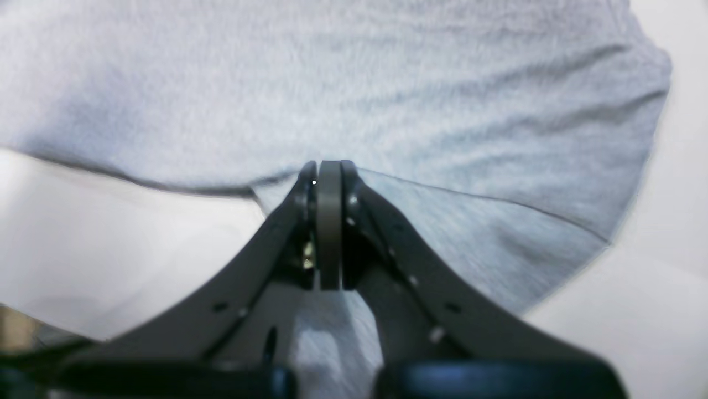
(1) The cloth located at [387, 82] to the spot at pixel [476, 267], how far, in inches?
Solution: I get 5 inches.
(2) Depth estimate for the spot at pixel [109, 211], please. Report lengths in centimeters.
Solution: Estimated at 18 centimeters.
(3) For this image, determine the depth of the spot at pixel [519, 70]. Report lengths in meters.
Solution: 0.22 meters.
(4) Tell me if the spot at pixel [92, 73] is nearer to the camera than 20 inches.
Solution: Yes
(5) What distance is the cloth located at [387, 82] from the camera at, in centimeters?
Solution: Approximately 21 centimeters.
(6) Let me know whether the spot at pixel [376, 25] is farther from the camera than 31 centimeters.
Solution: No
